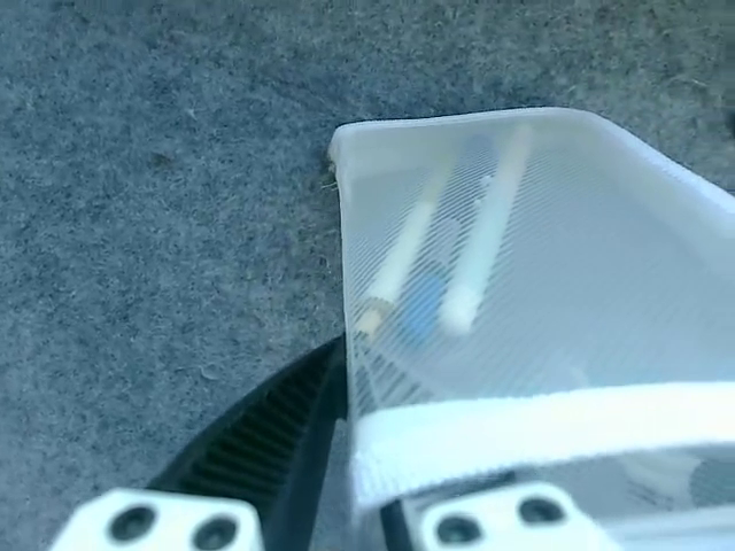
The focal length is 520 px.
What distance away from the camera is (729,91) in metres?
0.253

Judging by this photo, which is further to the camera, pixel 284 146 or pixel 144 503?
pixel 284 146

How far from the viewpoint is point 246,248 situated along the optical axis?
265mm

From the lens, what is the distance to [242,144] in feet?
0.871

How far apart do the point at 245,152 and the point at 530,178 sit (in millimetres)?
142

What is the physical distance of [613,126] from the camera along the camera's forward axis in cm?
25.4

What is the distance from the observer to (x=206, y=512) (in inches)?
2.94

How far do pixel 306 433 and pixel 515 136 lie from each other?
19.6 centimetres

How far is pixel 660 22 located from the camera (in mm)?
255

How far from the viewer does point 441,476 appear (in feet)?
0.279

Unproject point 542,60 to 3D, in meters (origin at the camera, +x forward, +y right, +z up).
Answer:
(0.258, 0.087, 0.107)

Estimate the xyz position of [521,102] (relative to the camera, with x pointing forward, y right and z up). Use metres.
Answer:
(0.258, 0.077, 0.086)

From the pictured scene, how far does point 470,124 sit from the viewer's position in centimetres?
25.4

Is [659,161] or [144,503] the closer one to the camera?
[144,503]

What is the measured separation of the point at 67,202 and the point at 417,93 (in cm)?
18.9

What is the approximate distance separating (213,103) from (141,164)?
1.90 inches

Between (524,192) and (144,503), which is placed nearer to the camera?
(144,503)

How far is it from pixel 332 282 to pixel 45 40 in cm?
19.7

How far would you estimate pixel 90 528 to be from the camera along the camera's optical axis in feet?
0.230

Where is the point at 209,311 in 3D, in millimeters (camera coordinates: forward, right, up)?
(266, -81, -18)

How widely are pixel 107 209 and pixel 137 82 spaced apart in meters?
0.067
